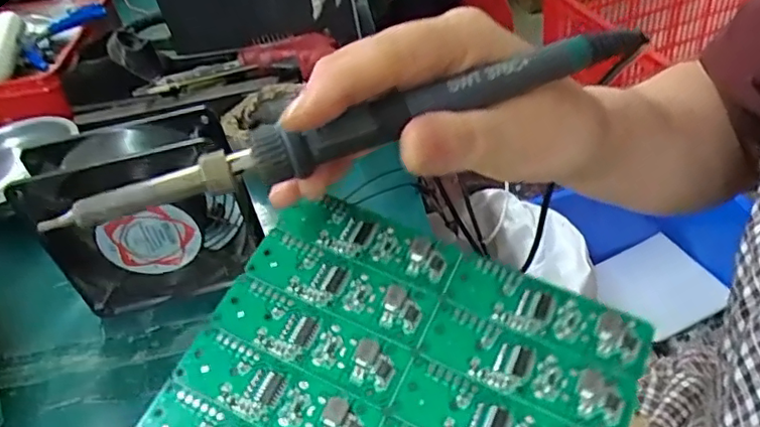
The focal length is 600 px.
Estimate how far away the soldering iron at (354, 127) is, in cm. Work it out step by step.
Edges: (41, 222), (641, 46)
Real size parallel to the image plane: about 19.8 cm
Apparent size = sqrt((641 - 41)^2 + (222 - 46)^2) = 625 px
Depth = focal length * real size / apparent size = 600 * 19.8 / 625 = 19.0 cm
